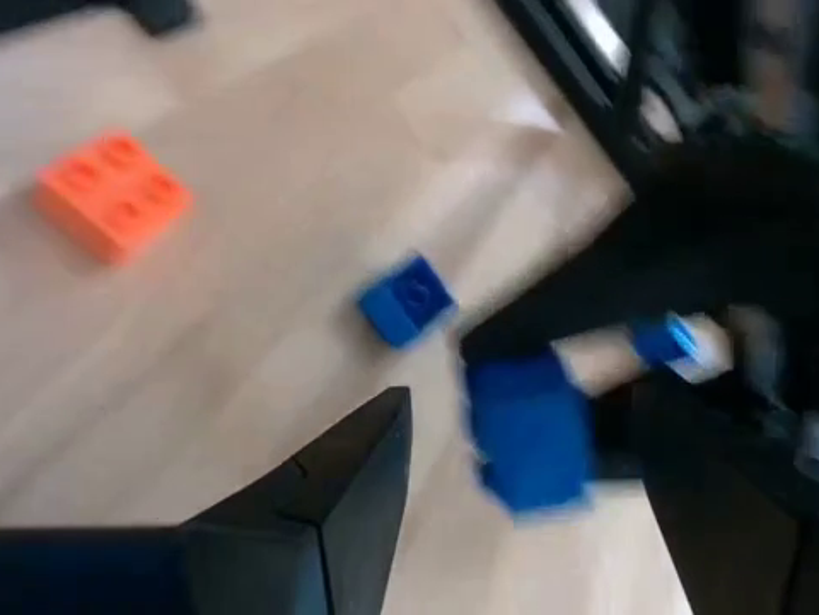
the blue brick near <403, 301> horizontal offset from tool tip ... 3.6 cm left.
the small orange block near <111, 197> horizontal offset from tool tip ... 12.0 cm left.
forward distance from fingertips along the tool axis to the blue brick near <403, 301> ... 12.7 cm.
vertical error from the tool axis to the small orange block near <111, 197>, wrist view ... 2.8 cm up.
the small orange block near <111, 197> ahead of fingertips along the gripper's axis ... 7.7 cm.
